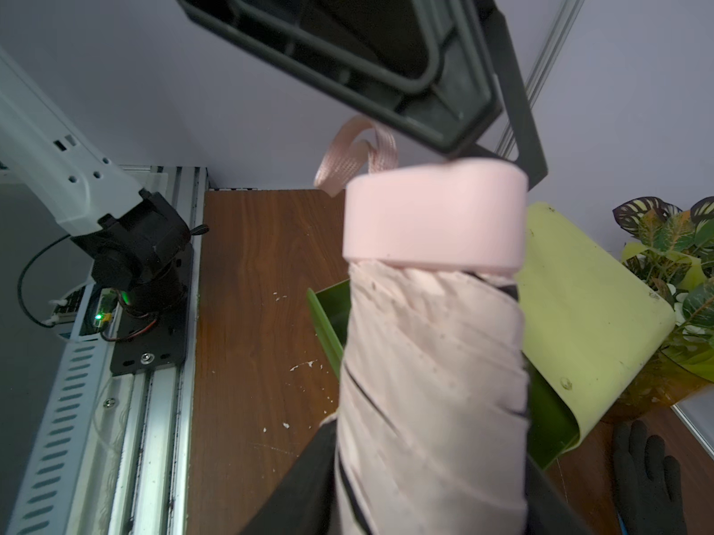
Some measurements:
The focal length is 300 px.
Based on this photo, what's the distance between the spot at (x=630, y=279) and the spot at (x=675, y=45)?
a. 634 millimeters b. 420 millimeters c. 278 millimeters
b. 420 millimeters
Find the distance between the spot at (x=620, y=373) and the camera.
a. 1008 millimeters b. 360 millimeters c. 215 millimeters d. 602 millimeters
c. 215 millimeters
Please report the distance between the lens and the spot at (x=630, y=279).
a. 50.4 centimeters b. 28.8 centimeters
b. 28.8 centimeters
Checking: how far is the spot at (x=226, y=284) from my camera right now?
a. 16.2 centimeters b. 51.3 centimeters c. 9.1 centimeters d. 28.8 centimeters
b. 51.3 centimeters
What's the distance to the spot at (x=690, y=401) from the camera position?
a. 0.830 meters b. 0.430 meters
b. 0.430 meters
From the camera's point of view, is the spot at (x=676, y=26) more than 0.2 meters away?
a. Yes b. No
a. Yes
